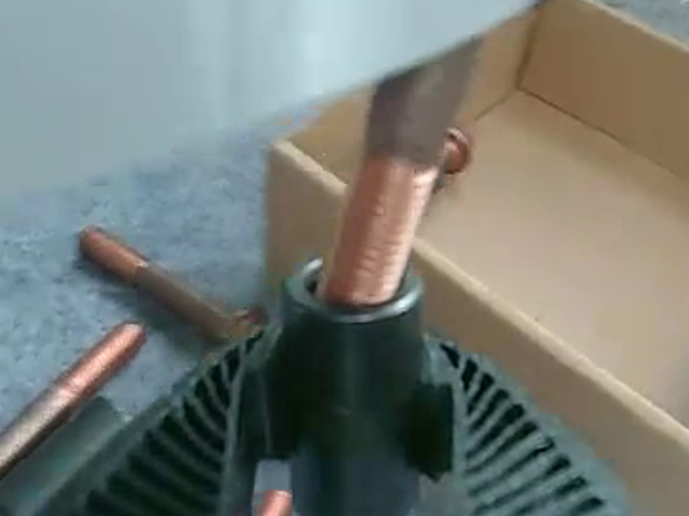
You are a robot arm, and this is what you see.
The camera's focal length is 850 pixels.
- Guess how far the black sleeve seen at (350, 420) is from the lens.
- 4.5 inches.
- Guess how far the spot at (684, 260) is from the lens.
- 11.8 inches.
- Guess how far the spot at (640, 52) is from the lens.
- 12.2 inches.
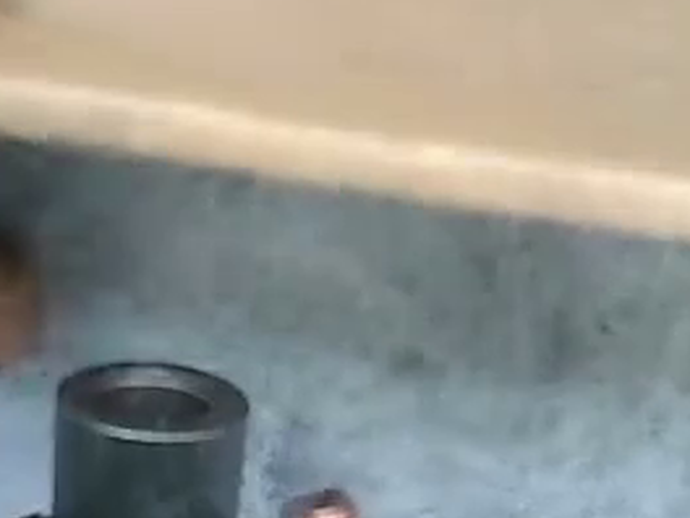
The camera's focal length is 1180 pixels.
- Guess how far the box seen at (278, 139) is from the lens.
- 3.6 inches.
- Guess how far the spot at (351, 435) is from the lens.
- 6.1 inches.
- Guess how far the spot at (537, 487) is from the lens.
- 6.1 inches.
